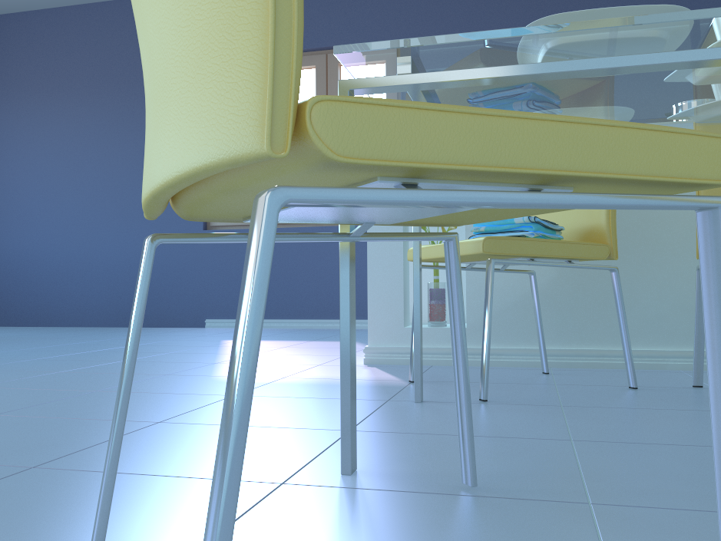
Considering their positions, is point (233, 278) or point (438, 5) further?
point (233, 278)

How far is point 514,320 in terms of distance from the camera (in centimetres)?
228

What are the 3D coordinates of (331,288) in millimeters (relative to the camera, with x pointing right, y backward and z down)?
(-203, -4724, 123)

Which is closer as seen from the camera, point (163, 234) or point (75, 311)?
point (163, 234)

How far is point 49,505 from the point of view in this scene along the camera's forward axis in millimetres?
817

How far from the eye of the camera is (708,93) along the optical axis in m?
1.13

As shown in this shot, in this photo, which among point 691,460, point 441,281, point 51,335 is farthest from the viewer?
point 51,335

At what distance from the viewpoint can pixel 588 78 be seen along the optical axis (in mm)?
1047

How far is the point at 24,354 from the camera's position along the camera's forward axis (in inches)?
114

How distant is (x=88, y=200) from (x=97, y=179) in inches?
6.8

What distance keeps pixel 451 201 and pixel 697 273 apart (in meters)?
1.52

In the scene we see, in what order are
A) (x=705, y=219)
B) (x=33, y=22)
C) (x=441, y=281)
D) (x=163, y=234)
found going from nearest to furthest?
(x=705, y=219) < (x=163, y=234) < (x=441, y=281) < (x=33, y=22)

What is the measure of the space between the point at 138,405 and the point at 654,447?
42.2 inches

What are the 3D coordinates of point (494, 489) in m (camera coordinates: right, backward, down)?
(0.17, -0.87, 0.28)

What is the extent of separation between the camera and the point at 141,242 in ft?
16.7

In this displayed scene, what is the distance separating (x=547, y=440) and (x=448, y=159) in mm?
847

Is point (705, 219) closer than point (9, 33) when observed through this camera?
Yes

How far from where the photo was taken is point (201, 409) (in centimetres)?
149

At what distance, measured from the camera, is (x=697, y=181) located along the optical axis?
0.53 metres

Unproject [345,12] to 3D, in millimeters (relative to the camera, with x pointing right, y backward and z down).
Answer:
(-107, -4759, -1801)

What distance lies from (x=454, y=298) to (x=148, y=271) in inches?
15.1

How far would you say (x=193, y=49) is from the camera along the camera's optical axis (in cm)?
46

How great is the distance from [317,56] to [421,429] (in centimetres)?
404
